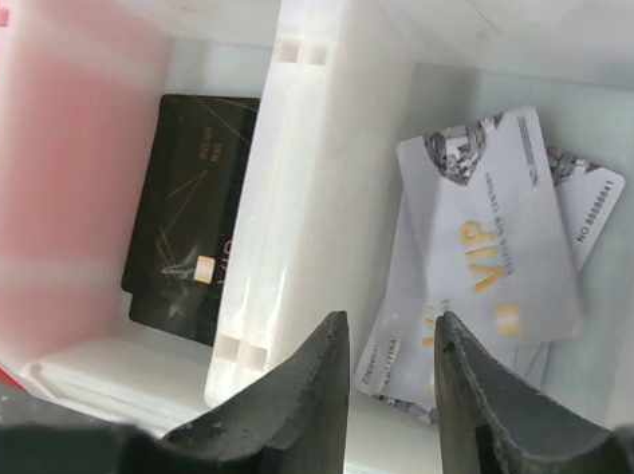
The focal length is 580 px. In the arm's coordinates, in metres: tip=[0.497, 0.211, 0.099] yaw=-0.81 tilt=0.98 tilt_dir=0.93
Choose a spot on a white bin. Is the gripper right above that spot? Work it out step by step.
White bin: at (390, 38)
Where the gripper would land: (444, 314)
Error right in the image ≈ -0.011 m
Error up in the image ≈ 0.095 m
Image right, in the arm's axes = (cos(yaw), sin(yaw)) = (cos(-0.81), sin(-0.81)) = (0.689, -0.724)
Image up, in the arm's axes = (-sin(yaw), cos(yaw)) = (0.724, 0.689)
Move = error right × image right + error up × image up = -0.011 × (0.689, -0.724) + 0.095 × (0.724, 0.689) = (0.061, 0.073) m
Goal = tip + move = (0.497, 0.211) + (0.061, 0.073) = (0.558, 0.284) m
Length of the move = √(0.061² + 0.073²) = 0.095 m
Lined up (within 0.02 m)? 0.095 ≥ 0.02, so no
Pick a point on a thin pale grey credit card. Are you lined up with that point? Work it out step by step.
Thin pale grey credit card: at (489, 234)
Where the gripper would land: (444, 314)
Error right in the image ≈ 0.018 m
Error up in the image ≈ 0.031 m
Image right, in the arm's axes = (cos(yaw), sin(yaw)) = (cos(-0.81), sin(-0.81)) = (0.689, -0.724)
Image up, in the arm's axes = (-sin(yaw), cos(yaw)) = (0.724, 0.689)
Move = error right × image right + error up × image up = 0.018 × (0.689, -0.724) + 0.031 × (0.724, 0.689) = (0.035, 0.008) m
Goal = tip + move = (0.497, 0.211) + (0.035, 0.008) = (0.532, 0.219) m
Length of the move = √(0.035² + 0.008²) = 0.036 m
Lined up (within 0.02 m)? 0.036 ≥ 0.02, so no
